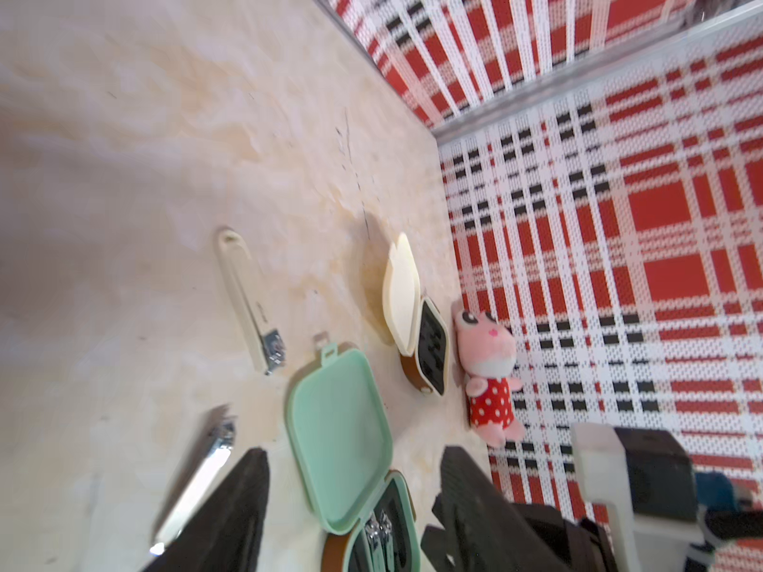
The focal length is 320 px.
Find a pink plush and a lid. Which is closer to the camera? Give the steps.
Pink plush: pixel (487, 352), depth ≈ 51.8 cm
Lid: pixel (335, 410), depth ≈ 26.2 cm
Depths: 26.2 < 51.8
Closer to the camera: lid
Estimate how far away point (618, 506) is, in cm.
15.9
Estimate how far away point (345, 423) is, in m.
0.270
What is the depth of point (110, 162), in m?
0.156
